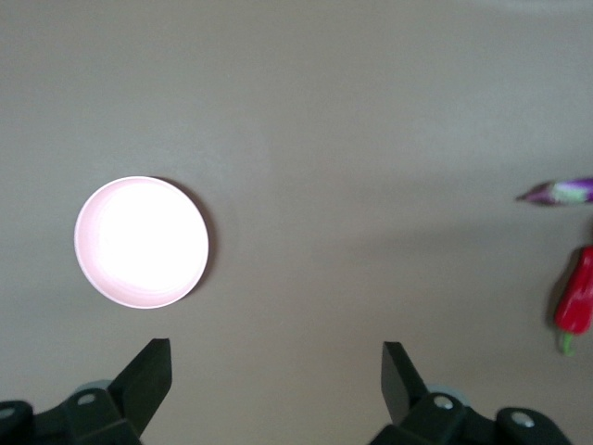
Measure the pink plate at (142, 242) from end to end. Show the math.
Real size ≈ 19.9 cm
Opposite edges: (74, 242), (208, 242)
Size in pixels = 208 - 74 = 134 px
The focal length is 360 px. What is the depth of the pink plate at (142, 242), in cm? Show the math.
Depth = focal length · real size / size in pixels = 360 · 19.9 / 134 = 53.5 cm
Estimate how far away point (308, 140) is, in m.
0.53
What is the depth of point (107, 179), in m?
0.54
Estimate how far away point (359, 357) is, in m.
0.57
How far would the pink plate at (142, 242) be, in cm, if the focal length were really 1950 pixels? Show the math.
Depth = focal length · real size / size in pixels = 1950 · 19.9 / 134 = 289.6 cm
